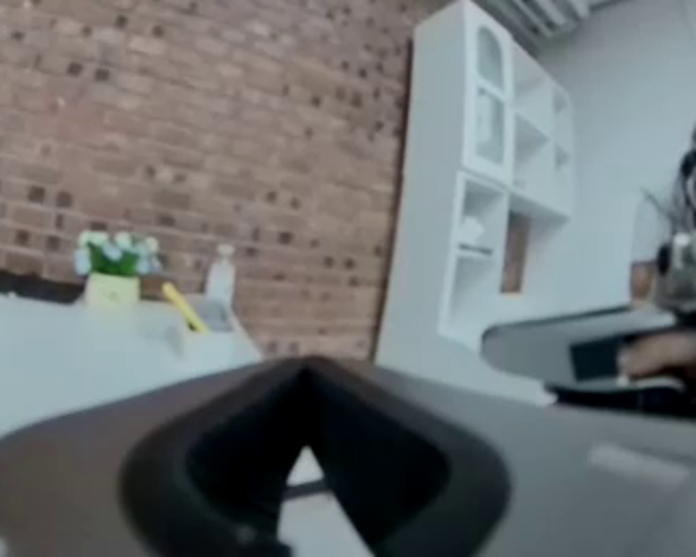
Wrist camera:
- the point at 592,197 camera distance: 144.1cm.
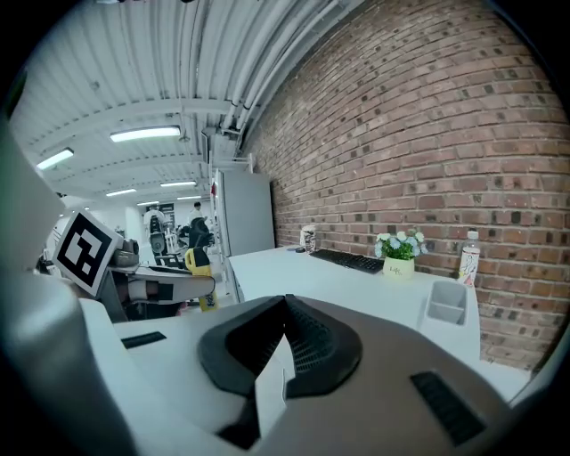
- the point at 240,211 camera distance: 125.0cm.
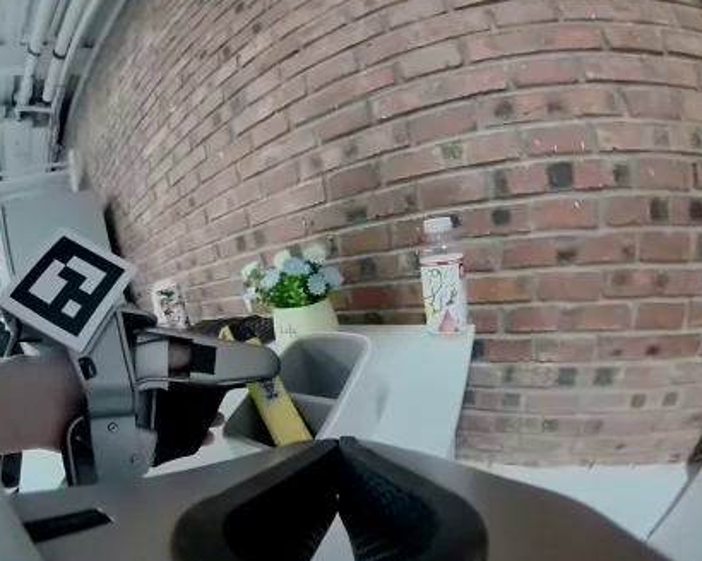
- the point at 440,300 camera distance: 36.2cm.
